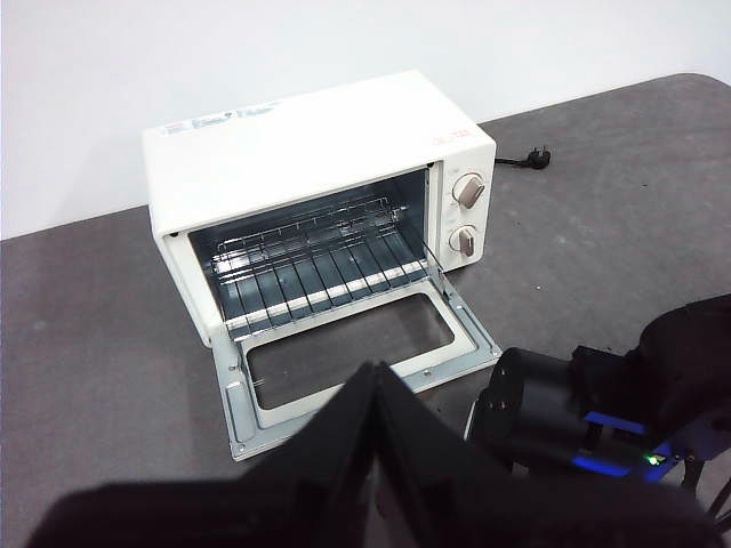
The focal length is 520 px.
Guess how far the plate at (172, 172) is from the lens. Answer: There isn't a plate in this view.
